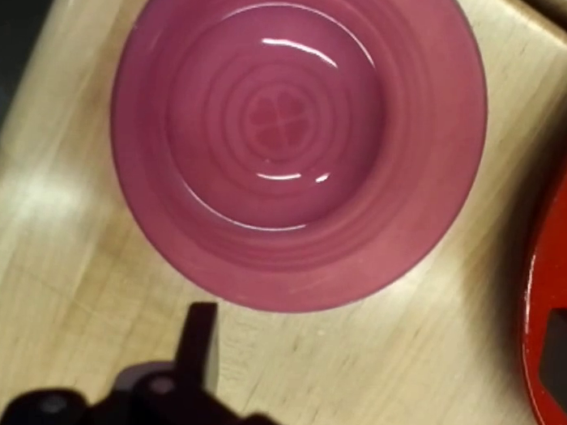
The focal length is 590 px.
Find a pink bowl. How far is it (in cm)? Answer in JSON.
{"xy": [301, 95], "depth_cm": 22.3}
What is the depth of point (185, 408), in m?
0.107
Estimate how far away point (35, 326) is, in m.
0.228
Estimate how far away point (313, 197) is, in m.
0.235
